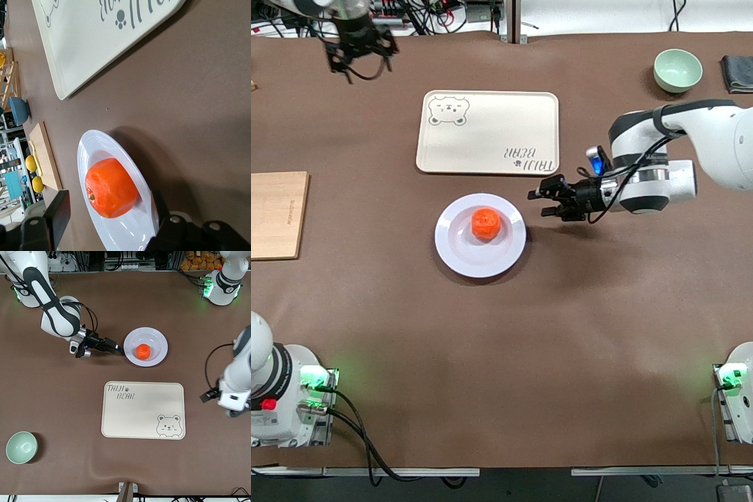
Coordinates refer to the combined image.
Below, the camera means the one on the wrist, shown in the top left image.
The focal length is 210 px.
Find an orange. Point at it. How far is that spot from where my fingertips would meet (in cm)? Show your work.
Where the fingertips would meet: pixel (110, 198), depth ≈ 16.4 cm
Orange: pixel (110, 188), depth ≈ 24.5 cm
Ahead = object depth - fingertip depth = 24.5 - 16.4 = 8.1 cm
Right of the fingertips ≈ -0.5 cm
Down from the fingertips ≈ 1.8 cm
Total distance = √(ahead² + right² + down²) = √(8.1² + (-0.5)² + 1.8²) = 8.3 cm
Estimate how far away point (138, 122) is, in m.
0.250
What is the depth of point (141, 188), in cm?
22.0
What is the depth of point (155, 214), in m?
0.130
